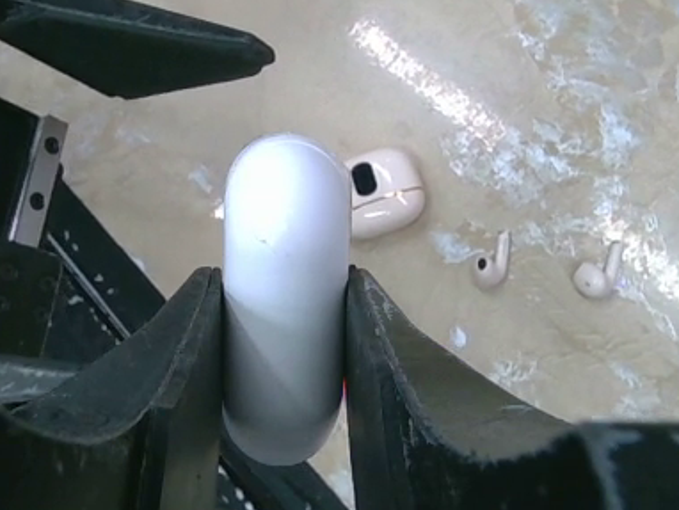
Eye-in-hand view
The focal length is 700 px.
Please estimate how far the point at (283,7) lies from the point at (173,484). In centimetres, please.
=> The straight-line distance between the point at (283,7) and the point at (173,484) is 39.6 centimetres.
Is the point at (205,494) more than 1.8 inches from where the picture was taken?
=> Yes.
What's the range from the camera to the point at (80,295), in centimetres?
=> The z-distance from the camera to the point at (80,295) is 44.8 centimetres.
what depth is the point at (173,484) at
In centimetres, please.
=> In this image, the depth of the point at (173,484) is roughly 7.3 centimetres.
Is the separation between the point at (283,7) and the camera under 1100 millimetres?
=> Yes.
